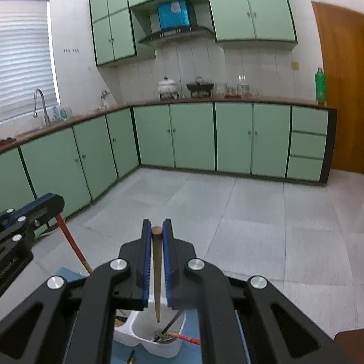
Depth comparison between the point at x=133, y=76 and the point at x=259, y=220: which is farther? Reply in plain English. As for the point at x=133, y=76 and the point at x=259, y=220, the farther away is the point at x=133, y=76.
Depth comparison between the point at x=189, y=110 and the point at x=255, y=235: which is farther? Reply in plain English. As for the point at x=189, y=110 and the point at x=255, y=235, the farther away is the point at x=189, y=110.
Depth comparison between the point at x=83, y=82 and the point at x=225, y=19: which is farther? Reply in plain English. As for the point at x=83, y=82 and the point at x=225, y=19, the farther away is the point at x=83, y=82.
From where this photo was taken, how far away is the point at x=232, y=38? Reply in plain English. As far as I can tell, the point at x=232, y=38 is 1.47 metres from the camera.
